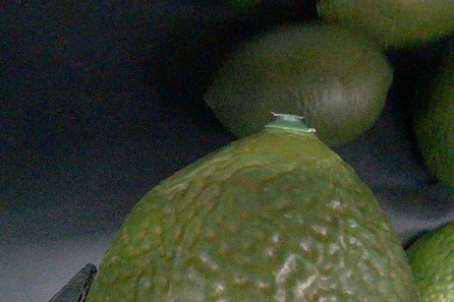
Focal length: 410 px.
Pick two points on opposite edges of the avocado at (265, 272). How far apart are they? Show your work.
Physical size ≈ 5.2 cm
Edge pixels: (98, 272), (410, 272)
Size in the image = 410 - 98 = 312 px
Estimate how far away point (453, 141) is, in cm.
19.0
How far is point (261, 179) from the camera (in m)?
0.064
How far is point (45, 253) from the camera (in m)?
0.228
